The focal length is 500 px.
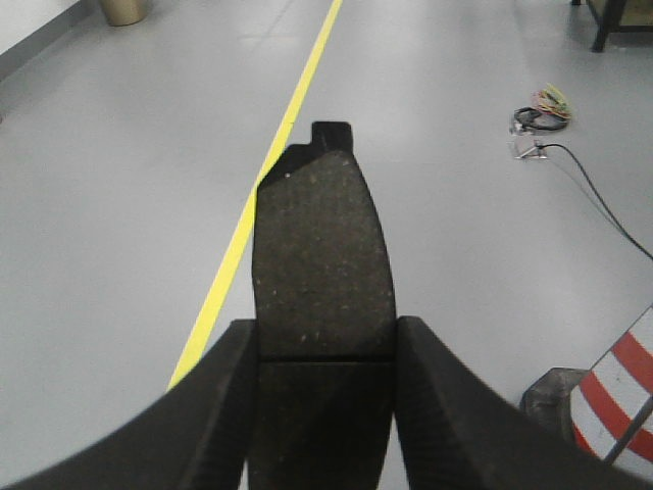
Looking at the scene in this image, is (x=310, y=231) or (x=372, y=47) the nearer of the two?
(x=310, y=231)

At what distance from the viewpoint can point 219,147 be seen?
202.6 centimetres

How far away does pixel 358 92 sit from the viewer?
2.281 meters

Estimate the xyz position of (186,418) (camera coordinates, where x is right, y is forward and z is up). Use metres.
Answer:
(-0.022, 0.081, -0.030)

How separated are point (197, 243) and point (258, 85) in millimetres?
1079

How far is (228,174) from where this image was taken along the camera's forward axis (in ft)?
6.179

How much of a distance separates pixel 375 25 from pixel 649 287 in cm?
203.4

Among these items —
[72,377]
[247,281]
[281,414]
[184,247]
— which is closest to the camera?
[281,414]

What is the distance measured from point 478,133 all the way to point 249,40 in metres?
1.481

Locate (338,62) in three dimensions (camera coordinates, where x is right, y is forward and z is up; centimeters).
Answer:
(6.2, 251.2, 83.2)

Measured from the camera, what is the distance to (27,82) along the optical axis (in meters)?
2.677

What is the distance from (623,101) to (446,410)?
2.353 metres

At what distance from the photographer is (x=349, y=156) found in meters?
0.141

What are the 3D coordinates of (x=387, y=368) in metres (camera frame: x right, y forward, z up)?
(0.015, 0.125, -0.034)

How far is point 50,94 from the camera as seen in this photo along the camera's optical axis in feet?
8.314

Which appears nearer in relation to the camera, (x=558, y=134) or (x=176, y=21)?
(x=558, y=134)

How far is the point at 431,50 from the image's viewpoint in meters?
2.527

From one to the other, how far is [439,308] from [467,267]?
0.176 m

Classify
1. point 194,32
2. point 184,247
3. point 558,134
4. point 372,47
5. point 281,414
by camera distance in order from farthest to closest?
point 194,32, point 372,47, point 558,134, point 184,247, point 281,414

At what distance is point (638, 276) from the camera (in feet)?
4.584

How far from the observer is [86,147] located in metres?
2.121

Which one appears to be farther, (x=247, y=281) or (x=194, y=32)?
(x=194, y=32)

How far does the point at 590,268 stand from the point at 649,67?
4.357 ft
